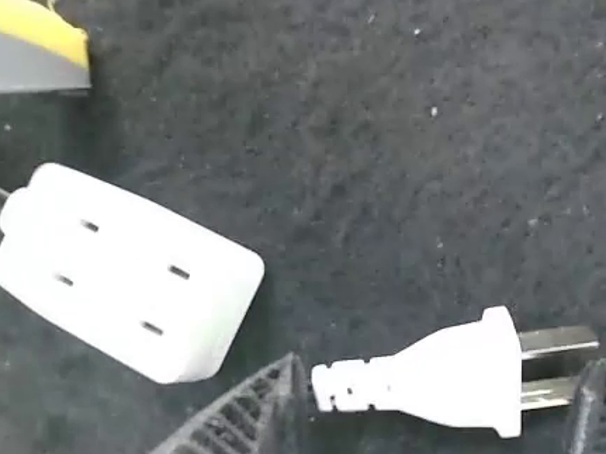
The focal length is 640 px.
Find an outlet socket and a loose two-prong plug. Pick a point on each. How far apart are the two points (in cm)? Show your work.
Outlet socket: pixel (131, 288), depth ~ 12.1 cm
Loose two-prong plug: pixel (475, 370), depth ~ 11.8 cm
Gap across the image ~ 6.6 cm
Depth gap = 12.1 - 11.8 = 0.3 cm
Straight-line distance = sqrt(gap across the image**2 + depth gap**2) = sqrt(6.6**2 + 0.3**2) = 6.6 cm
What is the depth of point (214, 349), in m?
0.129
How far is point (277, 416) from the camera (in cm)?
11.2
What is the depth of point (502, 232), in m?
0.129
